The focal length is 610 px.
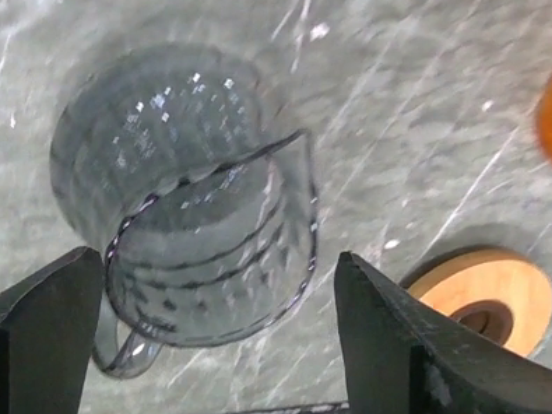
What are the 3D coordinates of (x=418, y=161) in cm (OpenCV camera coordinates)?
(7.8, -2.5, 33.7)

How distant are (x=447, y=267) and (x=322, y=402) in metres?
0.136

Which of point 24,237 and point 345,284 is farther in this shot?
point 24,237

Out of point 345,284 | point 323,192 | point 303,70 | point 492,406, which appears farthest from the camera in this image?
point 323,192

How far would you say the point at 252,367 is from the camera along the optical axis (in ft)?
1.261

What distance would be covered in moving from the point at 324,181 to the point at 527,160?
129 millimetres

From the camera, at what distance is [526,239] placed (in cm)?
40.1

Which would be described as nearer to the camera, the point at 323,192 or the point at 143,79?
the point at 143,79

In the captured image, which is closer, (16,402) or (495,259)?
(16,402)

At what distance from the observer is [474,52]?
31.1 centimetres

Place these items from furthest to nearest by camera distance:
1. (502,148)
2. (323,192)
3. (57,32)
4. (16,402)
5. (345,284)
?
(502,148)
(323,192)
(57,32)
(345,284)
(16,402)

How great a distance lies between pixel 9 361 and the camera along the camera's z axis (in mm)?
89

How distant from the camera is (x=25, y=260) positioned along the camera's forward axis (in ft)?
0.965

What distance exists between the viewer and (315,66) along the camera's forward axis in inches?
11.31

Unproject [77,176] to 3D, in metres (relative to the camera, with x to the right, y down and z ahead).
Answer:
(-0.089, -0.013, 0.265)

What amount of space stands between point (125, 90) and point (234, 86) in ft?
0.166

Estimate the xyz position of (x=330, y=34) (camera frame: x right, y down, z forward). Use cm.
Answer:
(2.5, -8.0, 28.1)

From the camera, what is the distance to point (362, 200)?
1.117 ft

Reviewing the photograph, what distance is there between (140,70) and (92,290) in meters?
0.145

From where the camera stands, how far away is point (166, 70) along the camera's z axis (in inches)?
10.43

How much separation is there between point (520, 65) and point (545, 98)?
0.029m

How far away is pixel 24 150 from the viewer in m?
0.264

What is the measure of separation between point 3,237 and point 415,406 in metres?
0.250
